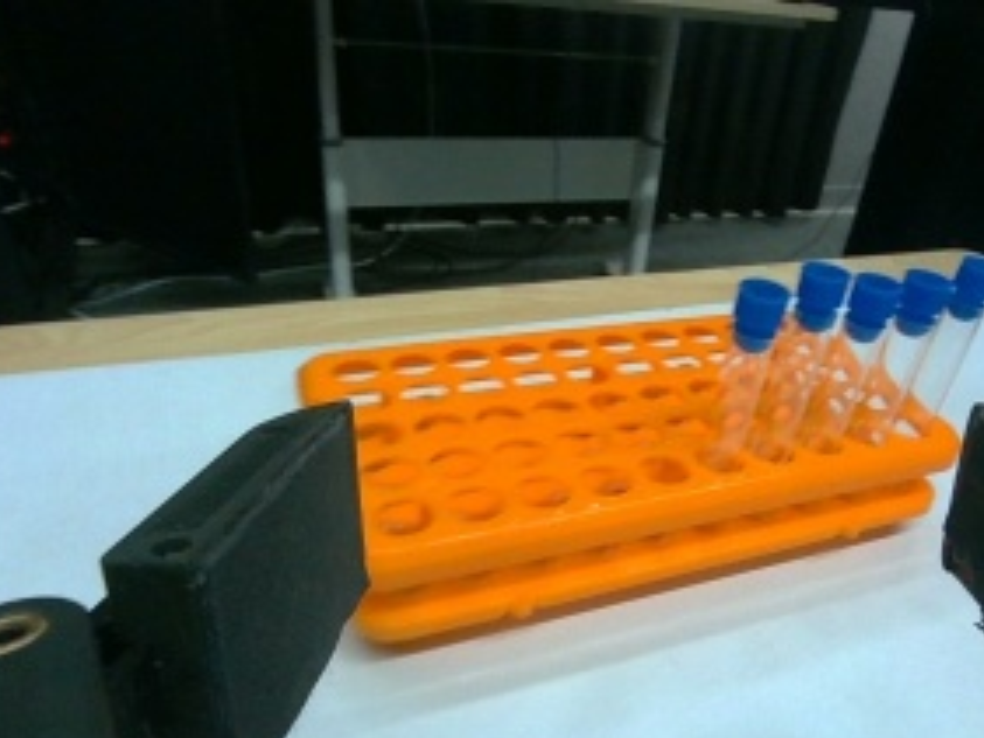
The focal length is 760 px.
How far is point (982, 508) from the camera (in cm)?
9.2
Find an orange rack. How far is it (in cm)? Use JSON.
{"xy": [544, 498], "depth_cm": 25.0}
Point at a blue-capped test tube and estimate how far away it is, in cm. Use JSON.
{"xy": [800, 355], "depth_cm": 26.1}
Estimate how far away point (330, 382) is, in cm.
29.0
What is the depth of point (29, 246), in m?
1.455
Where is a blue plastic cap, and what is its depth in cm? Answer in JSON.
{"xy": [761, 302], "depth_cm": 24.5}
